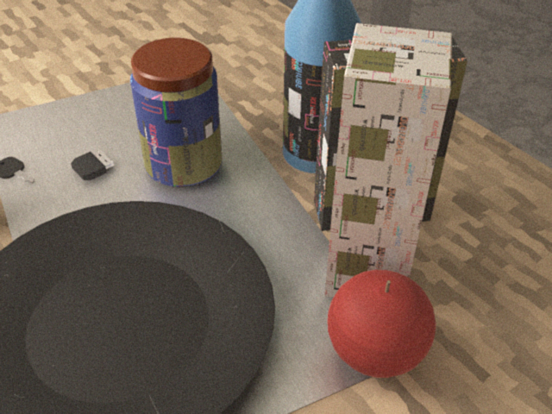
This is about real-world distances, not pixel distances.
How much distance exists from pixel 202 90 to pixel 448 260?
26.0cm

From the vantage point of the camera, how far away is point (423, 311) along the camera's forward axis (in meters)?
0.462

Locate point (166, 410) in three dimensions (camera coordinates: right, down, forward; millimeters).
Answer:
(-76, 140, 463)

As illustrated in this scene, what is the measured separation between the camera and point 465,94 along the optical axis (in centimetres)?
229.7

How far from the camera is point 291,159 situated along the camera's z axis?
669mm

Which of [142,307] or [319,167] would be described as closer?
[142,307]

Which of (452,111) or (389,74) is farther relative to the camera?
(452,111)

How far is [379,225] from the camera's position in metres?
0.485

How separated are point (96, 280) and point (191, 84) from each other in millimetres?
183

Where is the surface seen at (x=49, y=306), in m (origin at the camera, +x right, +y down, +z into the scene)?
(-0.181, 0.080, 0.537)

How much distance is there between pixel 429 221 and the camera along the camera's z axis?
619 millimetres

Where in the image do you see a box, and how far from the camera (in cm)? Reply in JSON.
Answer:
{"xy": [386, 148], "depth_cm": 43.8}

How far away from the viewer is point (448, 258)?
58.5cm

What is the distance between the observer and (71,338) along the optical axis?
51.5 cm

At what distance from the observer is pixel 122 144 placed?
69.6 centimetres

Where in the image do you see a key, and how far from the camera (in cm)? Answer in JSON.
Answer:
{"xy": [14, 169], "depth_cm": 66.1}

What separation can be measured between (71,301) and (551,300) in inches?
15.44

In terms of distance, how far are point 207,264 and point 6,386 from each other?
0.586ft

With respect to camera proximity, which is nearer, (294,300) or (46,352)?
(46,352)
